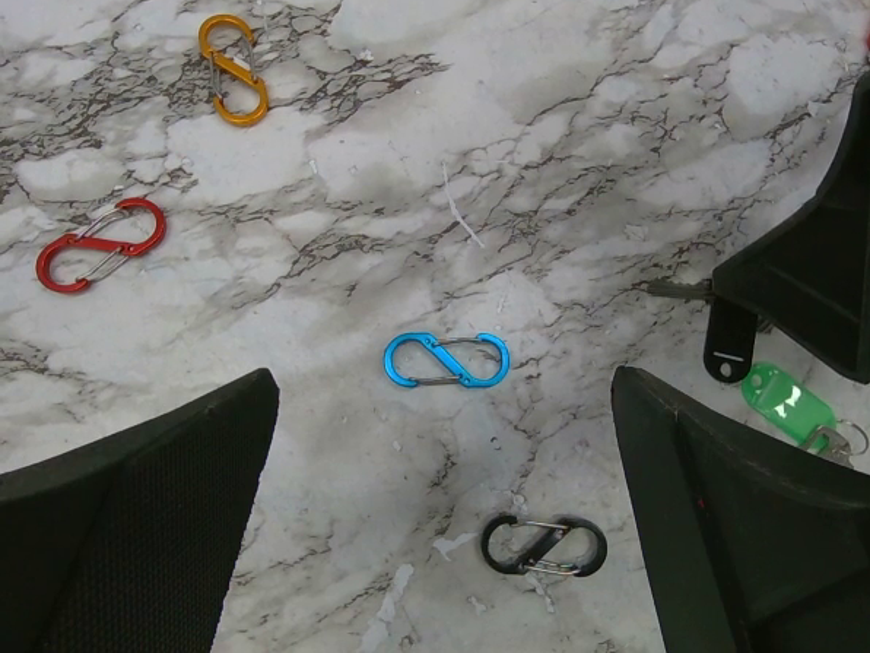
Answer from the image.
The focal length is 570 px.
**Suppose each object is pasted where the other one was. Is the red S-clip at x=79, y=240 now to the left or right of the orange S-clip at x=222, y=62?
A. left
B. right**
B. right

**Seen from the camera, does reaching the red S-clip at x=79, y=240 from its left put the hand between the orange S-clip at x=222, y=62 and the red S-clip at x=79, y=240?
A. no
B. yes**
A. no

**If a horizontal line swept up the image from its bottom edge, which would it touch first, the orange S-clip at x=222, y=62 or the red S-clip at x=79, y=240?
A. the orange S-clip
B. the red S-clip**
B. the red S-clip

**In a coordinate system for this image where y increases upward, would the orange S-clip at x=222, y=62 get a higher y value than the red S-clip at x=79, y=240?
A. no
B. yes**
B. yes

